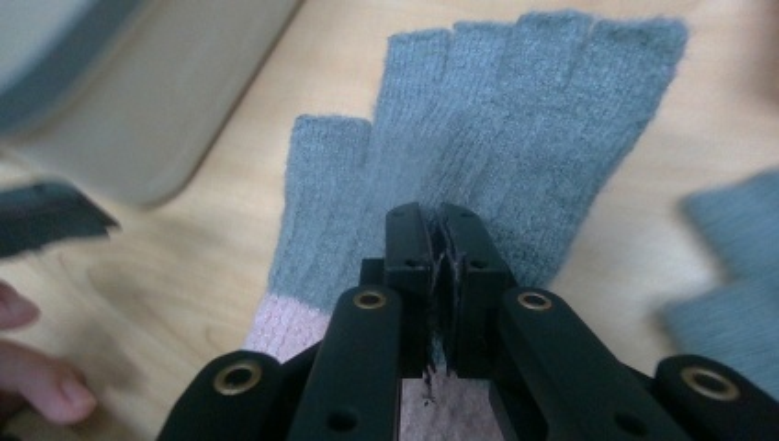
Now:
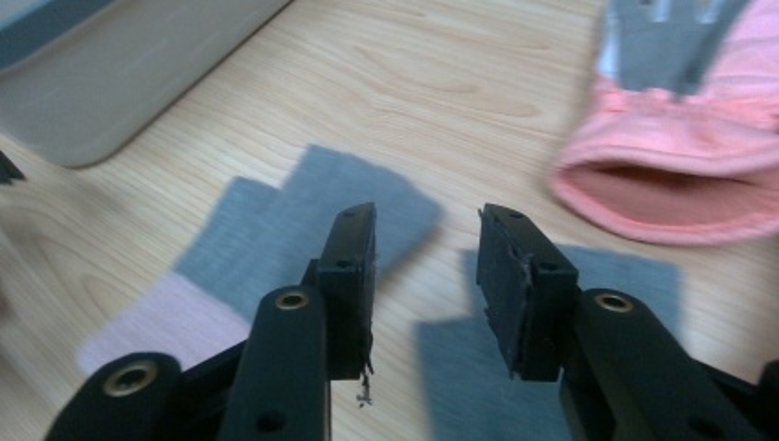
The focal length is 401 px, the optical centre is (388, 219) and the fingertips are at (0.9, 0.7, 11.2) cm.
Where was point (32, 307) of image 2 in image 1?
[157, 375]
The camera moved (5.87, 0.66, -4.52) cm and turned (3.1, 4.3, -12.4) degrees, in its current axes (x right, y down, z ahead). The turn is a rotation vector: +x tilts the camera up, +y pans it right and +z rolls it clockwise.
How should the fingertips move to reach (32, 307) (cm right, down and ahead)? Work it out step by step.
In image 1: (157, 375)
Lens distortion: small
With the camera's turn undone = (157, 375) rotated by (-3.1, -4.3, 12.4) degrees = (77, 348)
Disparity in x = 77 - 32 = 45 px
Pixels from centre = 77 - 388 = -311 px
Depth = (focal length × move right - pixels from centre × move ahead) / disparity = (401 × 5.87 - (-311) × (-4.52)) / 45 = (2353.87 - 1405.72) / 45 = 948.15 / 45 = 21.1 cm
Right of the camera ≈ -19.0 cm
Down from the camera ≈ 4.6 cm
Offset = (right, down, depth) - fingertips = (-19.0, 4.6, 21.1) - (0.9, 0.7, 11.2) = (-19.9, 3.9, 9.9) cm
Between the fingers? no
